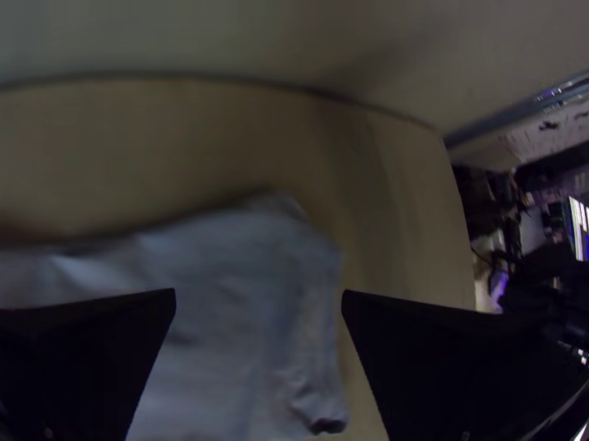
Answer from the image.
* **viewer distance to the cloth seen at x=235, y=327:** 22.7 cm
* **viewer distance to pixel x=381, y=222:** 39.4 cm
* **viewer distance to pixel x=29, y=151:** 15.5 cm
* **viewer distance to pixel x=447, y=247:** 51.8 cm
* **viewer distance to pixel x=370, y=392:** 31.9 cm
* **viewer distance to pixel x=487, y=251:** 106.7 cm
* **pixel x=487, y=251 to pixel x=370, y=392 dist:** 108.7 cm
